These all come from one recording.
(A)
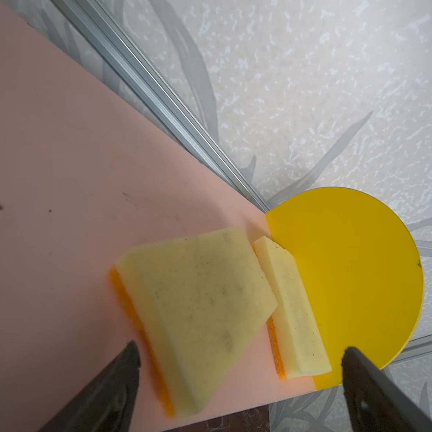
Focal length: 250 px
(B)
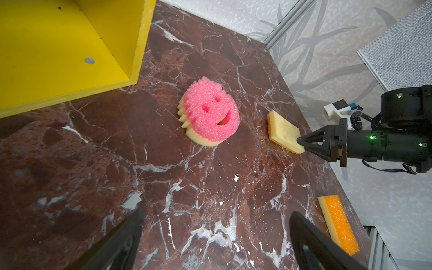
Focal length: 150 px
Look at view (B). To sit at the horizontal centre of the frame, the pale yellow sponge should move left.
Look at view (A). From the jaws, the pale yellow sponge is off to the right as seen in the photo.
